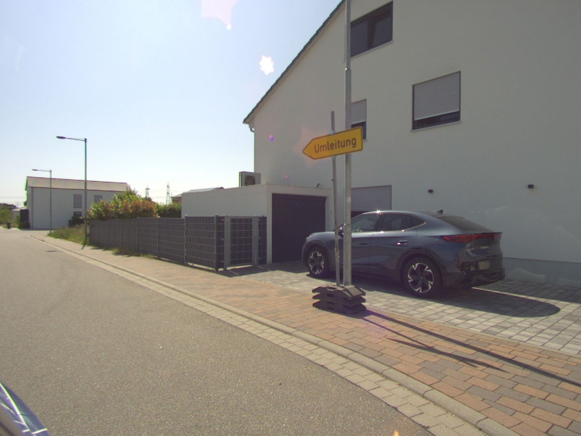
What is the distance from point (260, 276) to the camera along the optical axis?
358 inches

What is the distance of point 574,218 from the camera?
7727 mm

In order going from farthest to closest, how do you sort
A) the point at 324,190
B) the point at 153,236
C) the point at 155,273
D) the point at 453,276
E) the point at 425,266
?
1. the point at 153,236
2. the point at 324,190
3. the point at 155,273
4. the point at 425,266
5. the point at 453,276

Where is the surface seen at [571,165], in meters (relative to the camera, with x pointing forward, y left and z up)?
(7.81, -6.12, 1.10)

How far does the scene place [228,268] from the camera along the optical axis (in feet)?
33.9

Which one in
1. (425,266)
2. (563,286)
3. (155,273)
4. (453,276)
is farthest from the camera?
(155,273)

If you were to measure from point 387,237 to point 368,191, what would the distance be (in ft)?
16.6

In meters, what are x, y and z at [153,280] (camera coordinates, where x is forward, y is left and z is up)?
(8.92, 3.29, -1.45)

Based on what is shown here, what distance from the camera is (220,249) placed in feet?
33.0

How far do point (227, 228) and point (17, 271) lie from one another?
21.2 feet

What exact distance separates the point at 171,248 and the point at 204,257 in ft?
8.10

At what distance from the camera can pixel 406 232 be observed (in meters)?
6.91

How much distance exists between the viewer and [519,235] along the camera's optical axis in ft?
28.0

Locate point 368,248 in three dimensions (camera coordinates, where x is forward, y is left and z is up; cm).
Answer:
(747, -161, -61)

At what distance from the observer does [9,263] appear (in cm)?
1333

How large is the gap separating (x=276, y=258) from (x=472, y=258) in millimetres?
6529

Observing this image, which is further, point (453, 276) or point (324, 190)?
point (324, 190)

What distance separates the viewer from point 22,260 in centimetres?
1431

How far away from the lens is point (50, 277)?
9822mm

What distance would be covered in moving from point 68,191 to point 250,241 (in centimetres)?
5774

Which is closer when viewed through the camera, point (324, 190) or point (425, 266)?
point (425, 266)

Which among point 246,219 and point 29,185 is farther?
point 29,185

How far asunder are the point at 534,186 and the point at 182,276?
28.2 ft
